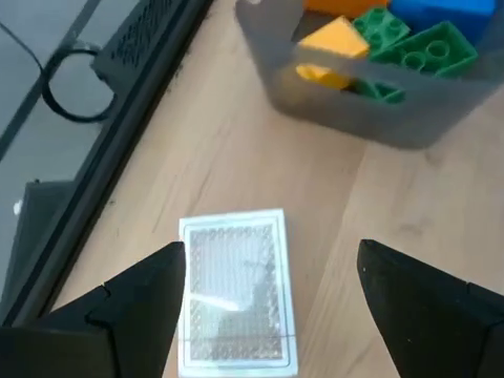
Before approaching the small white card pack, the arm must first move 0.4in to the left and 2.4in down.
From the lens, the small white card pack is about 7.6in away.
